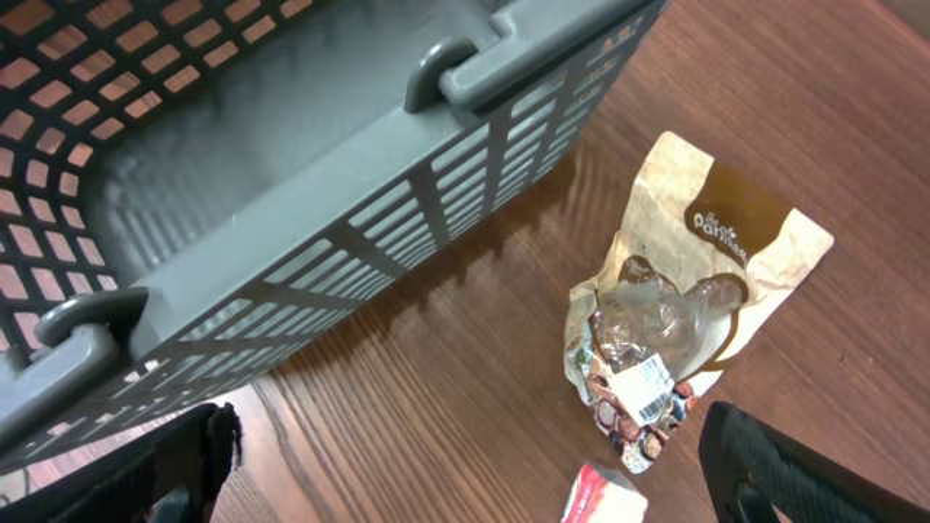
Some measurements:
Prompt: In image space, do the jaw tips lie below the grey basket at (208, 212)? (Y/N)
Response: Y.

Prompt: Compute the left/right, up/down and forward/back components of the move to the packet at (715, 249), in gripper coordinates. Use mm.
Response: Right: 178 millimeters, down: 66 millimeters and forward: 234 millimeters.

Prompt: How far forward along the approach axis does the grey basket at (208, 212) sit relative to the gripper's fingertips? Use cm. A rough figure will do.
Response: 28 centimeters.

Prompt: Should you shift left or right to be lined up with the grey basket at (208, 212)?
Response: Left.

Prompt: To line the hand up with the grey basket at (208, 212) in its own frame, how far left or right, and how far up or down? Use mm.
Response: Left: 204 millimeters and down: 56 millimeters.

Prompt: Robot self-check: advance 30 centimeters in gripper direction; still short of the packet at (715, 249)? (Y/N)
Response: N.

